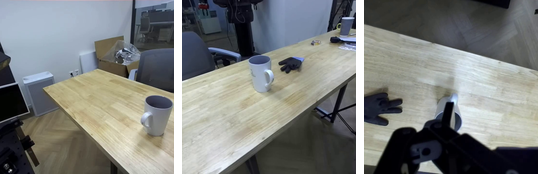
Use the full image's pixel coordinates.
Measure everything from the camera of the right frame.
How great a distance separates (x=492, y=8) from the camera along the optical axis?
118.6 cm

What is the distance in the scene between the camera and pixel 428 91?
624 millimetres

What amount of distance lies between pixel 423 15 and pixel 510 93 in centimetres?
85.9

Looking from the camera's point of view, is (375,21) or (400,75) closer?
(400,75)

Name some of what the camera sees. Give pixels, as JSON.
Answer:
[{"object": "cup", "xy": [441, 106]}]

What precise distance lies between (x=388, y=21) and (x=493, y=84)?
3.018ft

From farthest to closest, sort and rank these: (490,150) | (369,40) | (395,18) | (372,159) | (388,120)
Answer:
(395,18), (372,159), (388,120), (369,40), (490,150)

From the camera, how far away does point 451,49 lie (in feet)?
1.901

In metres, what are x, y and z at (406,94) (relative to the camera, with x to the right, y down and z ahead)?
(-0.150, 0.027, 0.627)

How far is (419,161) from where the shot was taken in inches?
4.60

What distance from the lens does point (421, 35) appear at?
1.250 meters

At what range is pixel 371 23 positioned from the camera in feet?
3.988

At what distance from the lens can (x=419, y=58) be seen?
1.927 feet

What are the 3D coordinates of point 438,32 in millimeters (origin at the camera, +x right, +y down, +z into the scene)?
(-87, -376, 1242)

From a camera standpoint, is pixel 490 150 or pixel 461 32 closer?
pixel 490 150

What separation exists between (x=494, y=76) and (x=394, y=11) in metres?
0.906

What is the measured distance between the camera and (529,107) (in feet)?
2.148

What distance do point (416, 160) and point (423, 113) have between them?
0.545 meters
